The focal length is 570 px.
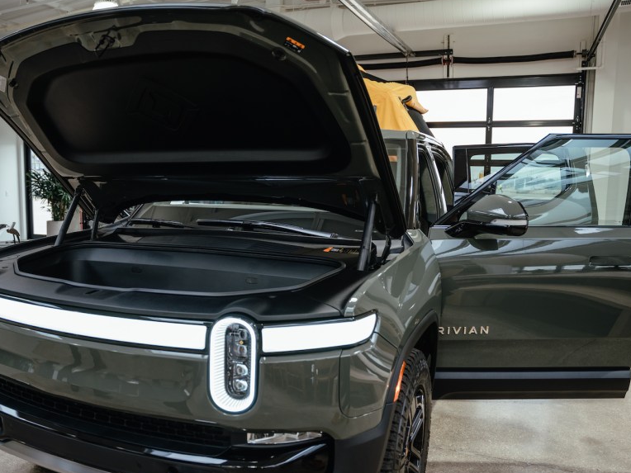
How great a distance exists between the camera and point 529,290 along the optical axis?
2185mm

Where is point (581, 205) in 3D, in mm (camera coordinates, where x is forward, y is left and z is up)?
(2349, -1076, 127)

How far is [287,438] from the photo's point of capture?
1.34m

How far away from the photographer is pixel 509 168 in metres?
2.34

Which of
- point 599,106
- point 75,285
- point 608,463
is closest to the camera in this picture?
point 75,285

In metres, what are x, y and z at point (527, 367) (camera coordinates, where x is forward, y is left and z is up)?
(2.24, -0.82, -0.51)

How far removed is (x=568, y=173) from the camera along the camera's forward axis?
7.85 feet

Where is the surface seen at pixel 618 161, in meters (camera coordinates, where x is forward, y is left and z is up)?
(2.32, -1.21, 0.30)

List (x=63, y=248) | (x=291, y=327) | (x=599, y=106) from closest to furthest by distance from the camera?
1. (x=291, y=327)
2. (x=63, y=248)
3. (x=599, y=106)

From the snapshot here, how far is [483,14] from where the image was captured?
7730 mm

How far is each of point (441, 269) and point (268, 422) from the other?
3.66ft

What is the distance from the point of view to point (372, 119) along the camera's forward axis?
1.51 metres

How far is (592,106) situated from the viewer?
9.01 metres

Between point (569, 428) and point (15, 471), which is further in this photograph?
point (569, 428)

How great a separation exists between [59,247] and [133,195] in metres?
0.33

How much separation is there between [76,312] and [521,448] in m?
2.12

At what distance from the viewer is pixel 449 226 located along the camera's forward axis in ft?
7.39

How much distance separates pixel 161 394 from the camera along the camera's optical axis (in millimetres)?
1313

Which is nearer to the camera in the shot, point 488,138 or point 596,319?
point 596,319

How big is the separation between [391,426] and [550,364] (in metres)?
1.03

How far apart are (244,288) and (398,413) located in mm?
680

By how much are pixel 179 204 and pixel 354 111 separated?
1.32m

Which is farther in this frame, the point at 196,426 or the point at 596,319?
the point at 596,319
